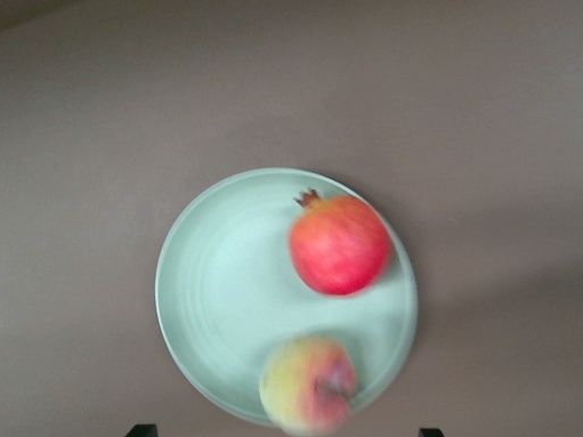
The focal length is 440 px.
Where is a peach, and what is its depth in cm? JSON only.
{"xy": [309, 375], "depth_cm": 37.0}
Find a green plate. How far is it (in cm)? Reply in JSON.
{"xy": [233, 297], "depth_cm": 41.2}
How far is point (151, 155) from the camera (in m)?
0.40
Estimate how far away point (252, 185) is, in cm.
38.4
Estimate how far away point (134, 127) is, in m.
0.40
